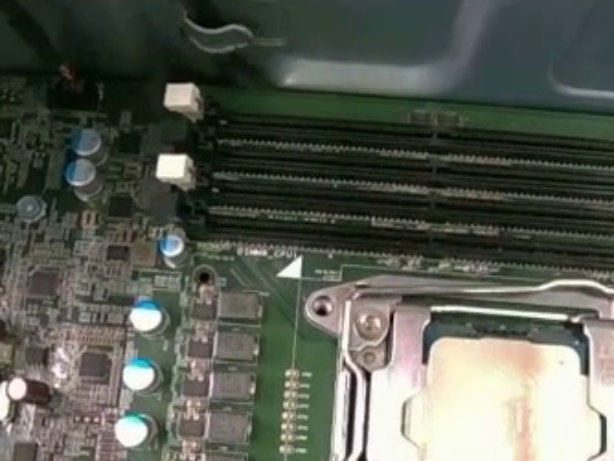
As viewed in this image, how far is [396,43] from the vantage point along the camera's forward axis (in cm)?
19.6

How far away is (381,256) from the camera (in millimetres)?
197

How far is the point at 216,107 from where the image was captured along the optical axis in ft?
0.645

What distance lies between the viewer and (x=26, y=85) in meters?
0.213

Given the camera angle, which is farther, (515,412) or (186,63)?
(186,63)

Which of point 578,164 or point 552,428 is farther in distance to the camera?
point 578,164

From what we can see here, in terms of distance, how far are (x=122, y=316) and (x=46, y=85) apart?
72 millimetres

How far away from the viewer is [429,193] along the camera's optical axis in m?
0.200

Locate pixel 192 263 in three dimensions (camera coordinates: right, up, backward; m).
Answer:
(-0.031, -0.009, -0.196)

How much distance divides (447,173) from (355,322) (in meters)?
0.050

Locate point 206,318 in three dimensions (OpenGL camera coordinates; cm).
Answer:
(-2.6, -2.3, -19.0)

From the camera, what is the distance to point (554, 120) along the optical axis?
8.25 inches

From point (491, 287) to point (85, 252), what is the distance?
0.109 metres

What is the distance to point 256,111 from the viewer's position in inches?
8.27

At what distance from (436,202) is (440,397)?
0.173 feet

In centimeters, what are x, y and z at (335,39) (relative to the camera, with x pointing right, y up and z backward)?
(0.7, 5.0, -19.7)

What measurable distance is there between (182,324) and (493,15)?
0.108 meters

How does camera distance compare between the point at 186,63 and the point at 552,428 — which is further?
the point at 186,63

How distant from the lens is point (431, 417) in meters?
0.177

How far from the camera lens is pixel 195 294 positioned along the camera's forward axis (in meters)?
0.193

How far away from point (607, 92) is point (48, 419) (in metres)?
0.173
